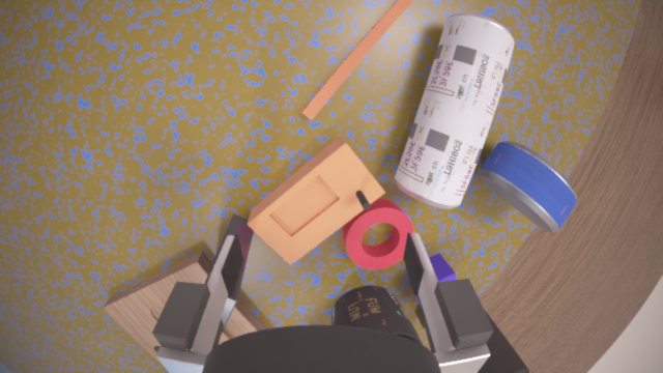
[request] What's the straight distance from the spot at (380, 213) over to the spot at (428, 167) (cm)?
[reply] 5.6 cm.
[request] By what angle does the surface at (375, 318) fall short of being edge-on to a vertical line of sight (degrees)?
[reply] 2°.
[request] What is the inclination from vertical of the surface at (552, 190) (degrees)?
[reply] 65°.
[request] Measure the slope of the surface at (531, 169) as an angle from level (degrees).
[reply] 54°.
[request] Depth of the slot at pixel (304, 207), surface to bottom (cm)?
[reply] 0.5 cm.
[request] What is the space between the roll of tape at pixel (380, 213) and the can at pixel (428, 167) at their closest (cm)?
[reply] 1.8 cm.
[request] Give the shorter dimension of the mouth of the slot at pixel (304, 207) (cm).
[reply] 2.3 cm.
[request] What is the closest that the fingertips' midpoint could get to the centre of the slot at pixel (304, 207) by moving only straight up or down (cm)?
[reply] 1.0 cm.
